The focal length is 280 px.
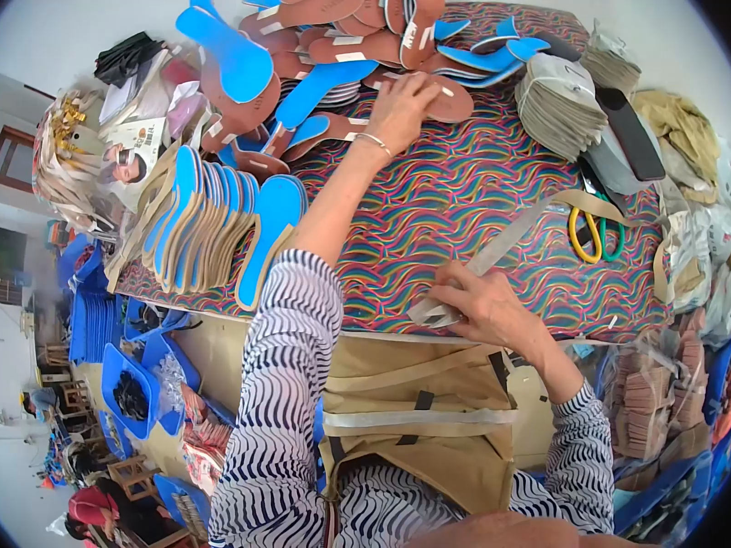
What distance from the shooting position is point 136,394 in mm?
1188

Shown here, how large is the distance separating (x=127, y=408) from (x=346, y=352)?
1692 millimetres

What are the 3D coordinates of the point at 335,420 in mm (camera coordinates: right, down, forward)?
(-51, 263, 455)

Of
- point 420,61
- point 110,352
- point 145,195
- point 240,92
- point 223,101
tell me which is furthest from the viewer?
point 110,352

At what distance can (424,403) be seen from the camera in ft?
1.41

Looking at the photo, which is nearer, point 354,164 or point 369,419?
point 354,164

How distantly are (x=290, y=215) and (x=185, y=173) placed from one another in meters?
0.18

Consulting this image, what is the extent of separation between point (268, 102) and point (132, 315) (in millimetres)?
1448

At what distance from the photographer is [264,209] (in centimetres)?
42.1

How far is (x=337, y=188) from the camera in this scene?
0.31 metres

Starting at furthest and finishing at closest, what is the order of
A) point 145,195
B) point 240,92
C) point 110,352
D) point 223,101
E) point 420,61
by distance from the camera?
point 110,352 > point 145,195 > point 420,61 > point 223,101 > point 240,92

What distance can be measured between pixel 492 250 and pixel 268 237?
33.7 cm

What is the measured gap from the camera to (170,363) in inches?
51.51

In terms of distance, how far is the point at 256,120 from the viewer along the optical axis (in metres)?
0.37

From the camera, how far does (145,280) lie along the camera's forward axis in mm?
584

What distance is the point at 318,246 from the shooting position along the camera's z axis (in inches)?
12.20

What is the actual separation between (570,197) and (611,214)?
81mm

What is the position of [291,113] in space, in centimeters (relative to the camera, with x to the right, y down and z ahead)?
(-11.8, -26.3, 39.4)

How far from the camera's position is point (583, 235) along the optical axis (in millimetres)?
312

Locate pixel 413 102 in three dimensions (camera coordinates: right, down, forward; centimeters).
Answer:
(6.8, -23.1, 32.5)

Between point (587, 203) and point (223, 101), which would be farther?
point (223, 101)

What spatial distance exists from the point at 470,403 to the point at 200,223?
54.2cm

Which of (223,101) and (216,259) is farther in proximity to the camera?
(216,259)
